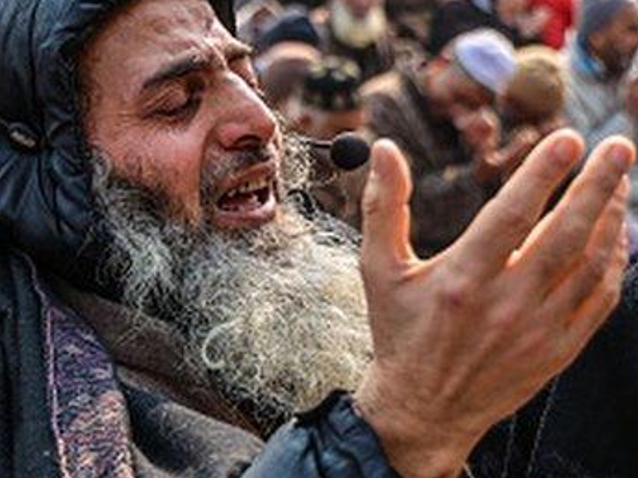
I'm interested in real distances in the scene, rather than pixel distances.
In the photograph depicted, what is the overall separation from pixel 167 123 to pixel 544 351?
2.10ft

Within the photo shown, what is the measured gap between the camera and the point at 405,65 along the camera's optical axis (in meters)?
9.33

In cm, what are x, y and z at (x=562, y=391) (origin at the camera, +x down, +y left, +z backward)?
(13, -21, -199)

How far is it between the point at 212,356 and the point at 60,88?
0.92 feet

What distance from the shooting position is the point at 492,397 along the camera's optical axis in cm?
157

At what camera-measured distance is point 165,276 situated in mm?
2033

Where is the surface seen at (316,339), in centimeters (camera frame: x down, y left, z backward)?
(9, 0, -206)

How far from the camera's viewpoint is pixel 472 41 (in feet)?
27.5

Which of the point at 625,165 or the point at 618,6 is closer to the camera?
the point at 625,165

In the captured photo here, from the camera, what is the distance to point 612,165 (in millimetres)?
1510

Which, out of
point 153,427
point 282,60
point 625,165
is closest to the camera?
point 625,165

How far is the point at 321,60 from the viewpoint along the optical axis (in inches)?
322

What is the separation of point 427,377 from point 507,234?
4.6 inches

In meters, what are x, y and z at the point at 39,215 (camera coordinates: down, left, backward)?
(-0.02, 0.25, -2.05)

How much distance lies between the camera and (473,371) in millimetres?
1554

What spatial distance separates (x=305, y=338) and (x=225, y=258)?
106 mm

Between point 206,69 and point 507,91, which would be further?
point 507,91

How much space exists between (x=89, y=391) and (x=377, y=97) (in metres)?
6.48

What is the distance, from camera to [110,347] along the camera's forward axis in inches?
79.6

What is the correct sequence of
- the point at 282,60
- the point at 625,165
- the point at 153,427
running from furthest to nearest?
the point at 282,60 → the point at 153,427 → the point at 625,165

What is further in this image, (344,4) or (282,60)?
(344,4)

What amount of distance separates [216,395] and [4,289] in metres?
0.21

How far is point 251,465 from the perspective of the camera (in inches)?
67.8
